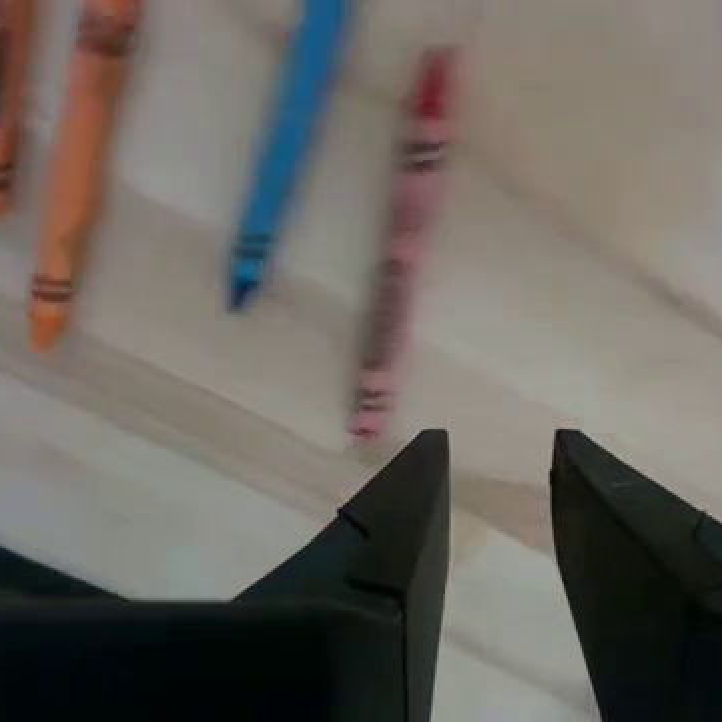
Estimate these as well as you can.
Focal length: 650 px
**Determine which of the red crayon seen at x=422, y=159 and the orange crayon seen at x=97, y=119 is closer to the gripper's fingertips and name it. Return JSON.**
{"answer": "red crayon"}

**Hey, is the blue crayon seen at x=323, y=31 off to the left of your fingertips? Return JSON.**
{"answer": true}

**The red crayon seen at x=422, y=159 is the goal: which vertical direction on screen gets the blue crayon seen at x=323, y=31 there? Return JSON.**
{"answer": "down"}

